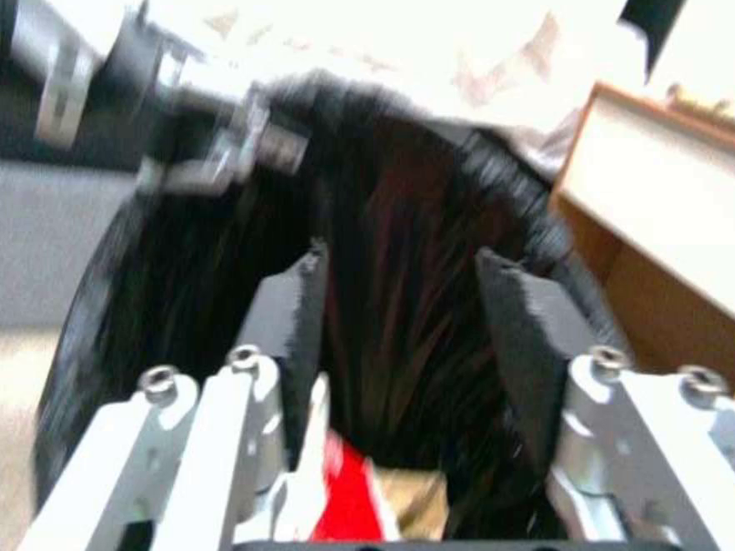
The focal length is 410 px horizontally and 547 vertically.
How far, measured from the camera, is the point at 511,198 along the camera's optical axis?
237mm

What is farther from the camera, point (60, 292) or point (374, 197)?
point (60, 292)

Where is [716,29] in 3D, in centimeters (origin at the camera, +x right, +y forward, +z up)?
(73.1, 84.1, 38.7)

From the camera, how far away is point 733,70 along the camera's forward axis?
81.6 cm

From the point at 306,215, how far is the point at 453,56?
0.428 metres

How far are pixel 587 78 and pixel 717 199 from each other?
363 mm

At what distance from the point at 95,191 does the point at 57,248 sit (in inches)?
3.01

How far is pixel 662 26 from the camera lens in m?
0.917

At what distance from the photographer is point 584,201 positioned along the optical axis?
75.7 cm

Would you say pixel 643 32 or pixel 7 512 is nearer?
pixel 7 512

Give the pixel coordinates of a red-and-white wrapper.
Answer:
(345, 499)

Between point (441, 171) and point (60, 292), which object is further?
point (60, 292)

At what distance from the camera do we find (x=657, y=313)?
3.016ft

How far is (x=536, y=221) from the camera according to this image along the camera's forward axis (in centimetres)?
22.8

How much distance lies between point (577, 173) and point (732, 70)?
0.386m

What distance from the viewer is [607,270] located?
1005 mm

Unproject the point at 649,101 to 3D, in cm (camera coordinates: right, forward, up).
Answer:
(44.9, 63.9, 20.9)

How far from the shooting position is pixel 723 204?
56.7cm
